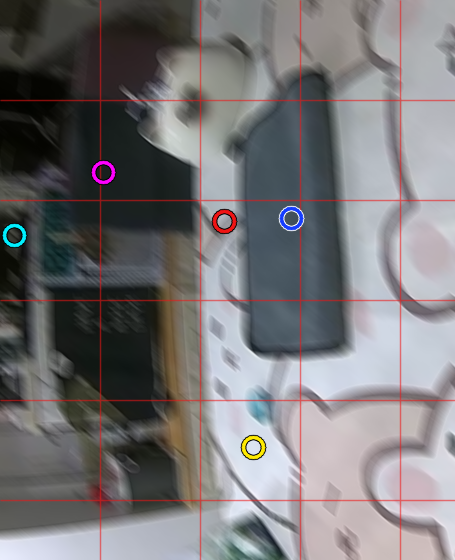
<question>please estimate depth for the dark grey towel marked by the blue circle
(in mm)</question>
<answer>Somewhere near 571 mm.</answer>
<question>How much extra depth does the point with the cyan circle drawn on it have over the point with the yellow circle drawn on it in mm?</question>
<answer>It's 1684 mm deeper.</answer>
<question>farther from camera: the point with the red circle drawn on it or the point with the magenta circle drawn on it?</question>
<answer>The point with the magenta circle drawn on it.</answer>
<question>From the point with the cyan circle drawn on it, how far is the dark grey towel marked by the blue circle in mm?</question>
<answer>I'd say 2105 mm.</answer>
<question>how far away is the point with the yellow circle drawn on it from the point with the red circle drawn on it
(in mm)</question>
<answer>That's roughly 317 mm.</answer>
